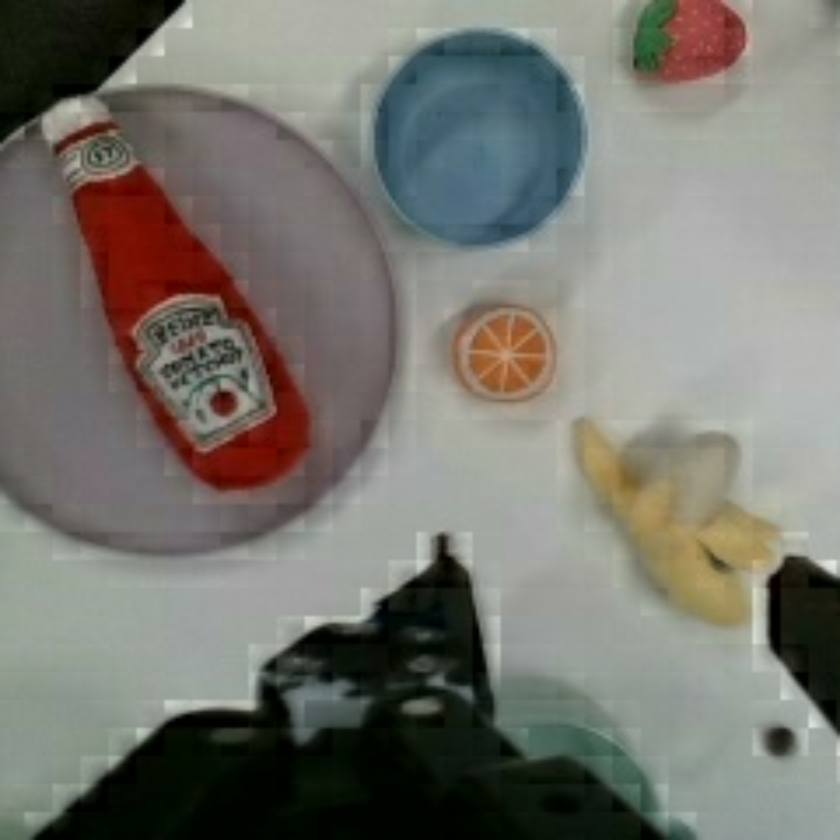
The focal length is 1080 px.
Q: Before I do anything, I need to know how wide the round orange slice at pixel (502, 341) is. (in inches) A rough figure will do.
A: ~2 in
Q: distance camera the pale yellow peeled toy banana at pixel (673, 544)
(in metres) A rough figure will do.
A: ~0.58 m
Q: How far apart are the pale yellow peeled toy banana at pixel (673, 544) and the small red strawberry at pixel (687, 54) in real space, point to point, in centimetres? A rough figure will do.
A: ~26 cm
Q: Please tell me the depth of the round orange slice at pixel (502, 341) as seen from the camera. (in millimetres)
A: ~579 mm
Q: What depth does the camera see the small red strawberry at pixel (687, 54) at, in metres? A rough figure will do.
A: ~0.58 m
